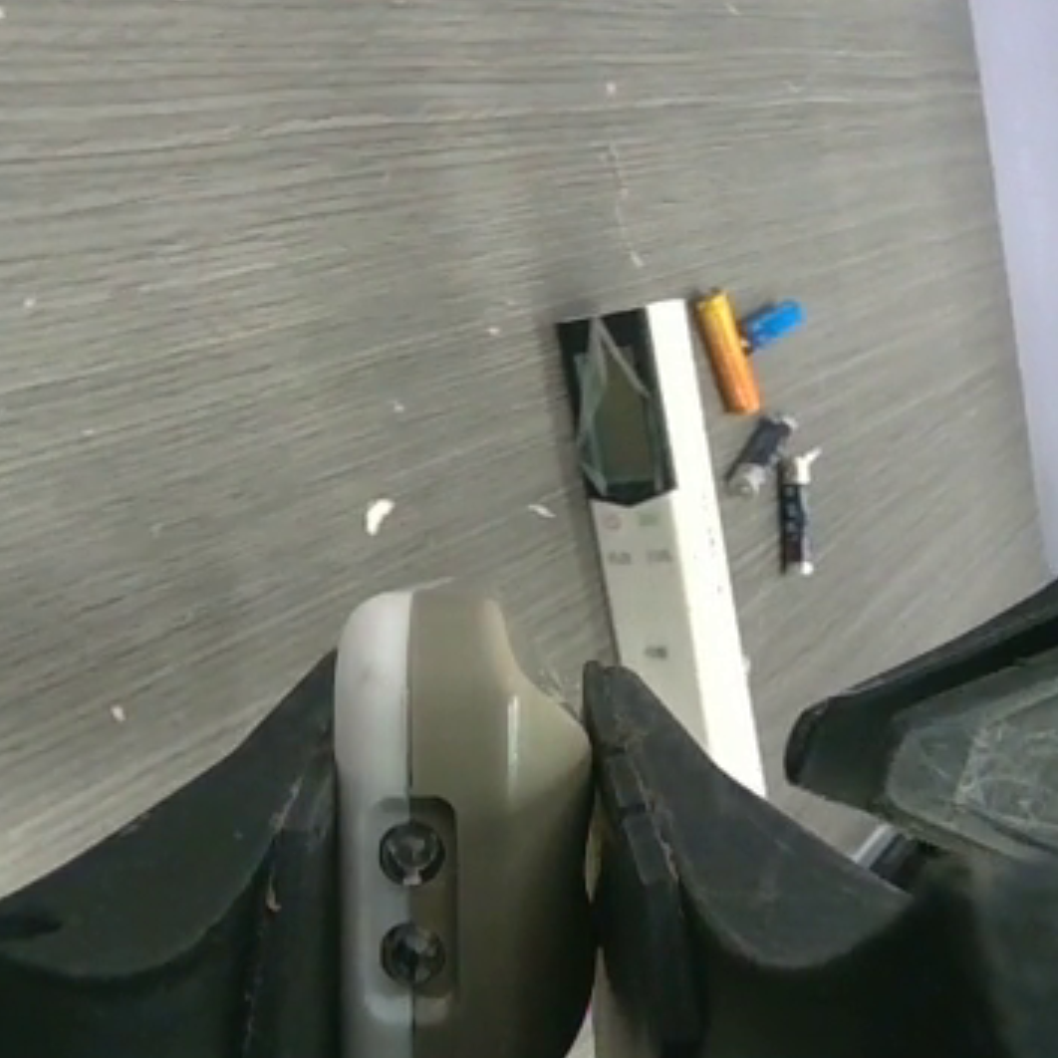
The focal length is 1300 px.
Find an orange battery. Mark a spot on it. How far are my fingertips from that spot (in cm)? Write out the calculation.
Where the fingertips would meet: at (468, 692), depth ≈ 14.9 cm
Orange battery: at (721, 333), depth ≈ 42.6 cm
Forward = object depth − fingertip depth = 42.6 − 14.9 = 27.7 cm
Right of the fingertips ≈ 7.8 cm
Down from the fingertips ≈ -8.4 cm
Distance = √(forward² + right² + down²) = √(27.7² + 7.8² + (-8.4)²) = 30.0 cm
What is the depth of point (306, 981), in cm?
9.1
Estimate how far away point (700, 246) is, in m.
0.433
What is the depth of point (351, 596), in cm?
29.7
